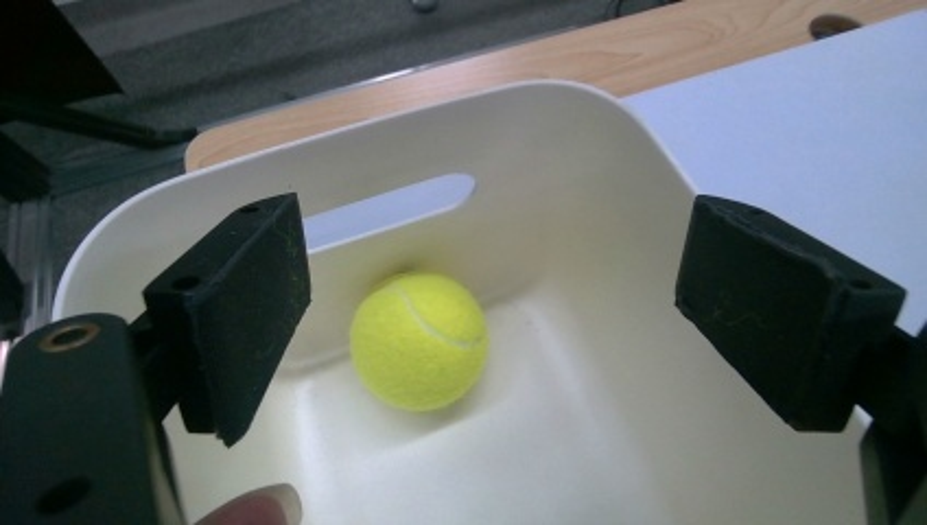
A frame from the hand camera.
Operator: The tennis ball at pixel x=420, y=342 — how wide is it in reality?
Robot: 0.064 meters
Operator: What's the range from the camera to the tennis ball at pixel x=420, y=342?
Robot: 0.211 meters
